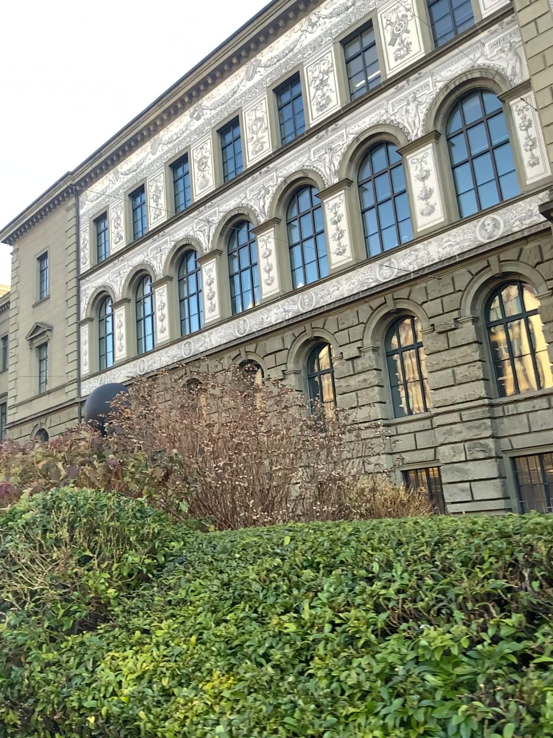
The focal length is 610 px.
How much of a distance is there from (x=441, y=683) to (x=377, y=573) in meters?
0.96

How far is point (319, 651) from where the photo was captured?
272 cm

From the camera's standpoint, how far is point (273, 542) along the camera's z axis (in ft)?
13.6

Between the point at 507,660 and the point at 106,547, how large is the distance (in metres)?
3.11

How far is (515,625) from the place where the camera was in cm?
244

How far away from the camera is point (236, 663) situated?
297 centimetres

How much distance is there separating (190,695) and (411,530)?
160cm

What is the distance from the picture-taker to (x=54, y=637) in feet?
12.6

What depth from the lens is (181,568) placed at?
4242 millimetres

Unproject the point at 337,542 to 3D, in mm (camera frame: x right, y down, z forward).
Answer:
(390, 1140, 3867)

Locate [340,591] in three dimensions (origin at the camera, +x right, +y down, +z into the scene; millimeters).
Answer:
(335, 1192, 3180)

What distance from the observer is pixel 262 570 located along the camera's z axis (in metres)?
3.74

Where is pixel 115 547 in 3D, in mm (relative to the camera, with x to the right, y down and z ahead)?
(-1199, 1397, 4590)

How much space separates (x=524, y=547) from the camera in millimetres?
3037

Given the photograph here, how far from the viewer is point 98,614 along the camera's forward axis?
400 cm
